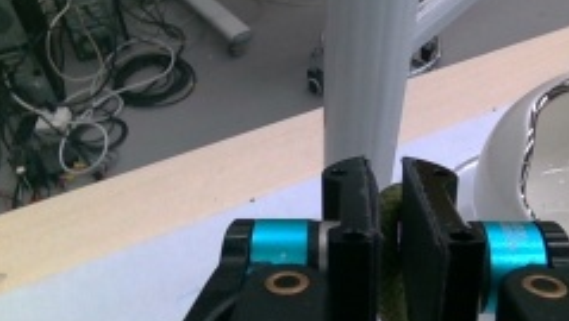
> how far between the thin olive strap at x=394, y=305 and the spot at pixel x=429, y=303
Measured in 3D, the distance from the thin olive strap at x=394, y=305 to the spot at pixel x=429, y=303 is 0.6 inches.
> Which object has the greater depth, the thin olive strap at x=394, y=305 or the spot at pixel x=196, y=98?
Between the thin olive strap at x=394, y=305 and the spot at pixel x=196, y=98, the more distant from the lens is the spot at pixel x=196, y=98.
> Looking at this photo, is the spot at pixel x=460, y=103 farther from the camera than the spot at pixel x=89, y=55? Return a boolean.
False
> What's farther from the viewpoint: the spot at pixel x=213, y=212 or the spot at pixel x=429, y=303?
Between the spot at pixel x=213, y=212 and the spot at pixel x=429, y=303, the greater distance from the camera belongs to the spot at pixel x=213, y=212.
